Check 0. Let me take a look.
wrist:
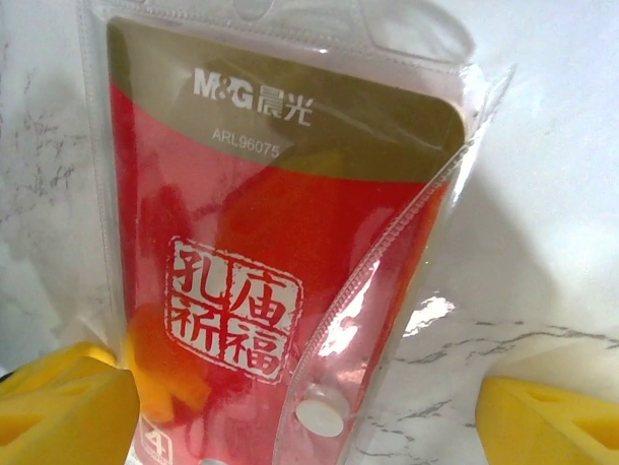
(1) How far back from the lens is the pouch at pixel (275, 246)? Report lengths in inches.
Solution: 3 inches
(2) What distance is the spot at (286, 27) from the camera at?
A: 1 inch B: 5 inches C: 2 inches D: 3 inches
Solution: D
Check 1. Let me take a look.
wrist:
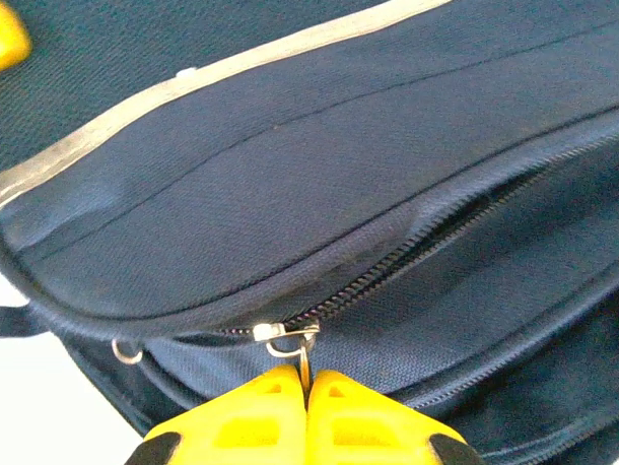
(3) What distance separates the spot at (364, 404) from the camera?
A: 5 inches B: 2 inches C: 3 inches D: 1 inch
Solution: C
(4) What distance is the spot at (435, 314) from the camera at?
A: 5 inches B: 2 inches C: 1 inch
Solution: A
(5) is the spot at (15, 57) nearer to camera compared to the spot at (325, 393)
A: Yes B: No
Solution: B
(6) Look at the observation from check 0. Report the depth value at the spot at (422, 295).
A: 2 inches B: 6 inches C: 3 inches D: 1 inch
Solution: C
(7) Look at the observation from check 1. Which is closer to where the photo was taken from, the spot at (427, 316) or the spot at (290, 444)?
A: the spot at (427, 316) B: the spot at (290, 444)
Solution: B
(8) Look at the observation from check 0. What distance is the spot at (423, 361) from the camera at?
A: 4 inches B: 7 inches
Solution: A
